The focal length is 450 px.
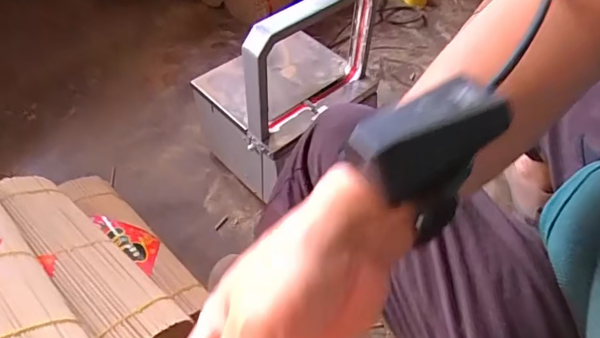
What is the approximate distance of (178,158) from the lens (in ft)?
3.082

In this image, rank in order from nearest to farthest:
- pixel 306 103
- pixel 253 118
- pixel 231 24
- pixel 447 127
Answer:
pixel 447 127
pixel 253 118
pixel 306 103
pixel 231 24

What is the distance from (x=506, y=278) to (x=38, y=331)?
1.318 ft

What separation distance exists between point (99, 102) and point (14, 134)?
0.183 metres

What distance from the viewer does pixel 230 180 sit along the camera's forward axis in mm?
893

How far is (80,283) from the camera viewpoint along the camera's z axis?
532mm

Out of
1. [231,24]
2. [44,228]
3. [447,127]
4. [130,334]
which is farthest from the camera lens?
[231,24]

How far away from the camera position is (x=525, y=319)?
0.944ft

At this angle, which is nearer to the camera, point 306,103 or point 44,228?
point 44,228

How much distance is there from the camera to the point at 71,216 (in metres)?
0.621

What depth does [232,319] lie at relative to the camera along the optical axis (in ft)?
0.631

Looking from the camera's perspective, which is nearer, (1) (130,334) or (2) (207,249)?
(1) (130,334)

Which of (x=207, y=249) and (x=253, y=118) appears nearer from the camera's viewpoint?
(x=253, y=118)

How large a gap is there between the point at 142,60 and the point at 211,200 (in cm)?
53.1

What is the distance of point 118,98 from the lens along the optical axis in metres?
0.985

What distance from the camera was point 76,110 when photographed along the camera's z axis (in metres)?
0.977

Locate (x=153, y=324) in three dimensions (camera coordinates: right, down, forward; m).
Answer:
(-0.169, 0.178, 0.528)

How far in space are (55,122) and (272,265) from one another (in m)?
0.941

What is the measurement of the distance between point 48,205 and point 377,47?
3.021 ft

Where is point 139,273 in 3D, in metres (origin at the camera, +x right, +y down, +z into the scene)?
(-0.214, 0.138, 0.607)

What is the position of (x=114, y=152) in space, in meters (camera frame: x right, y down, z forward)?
(-0.423, -0.039, 1.020)

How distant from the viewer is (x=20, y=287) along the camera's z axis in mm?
452

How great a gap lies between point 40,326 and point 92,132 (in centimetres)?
65.6
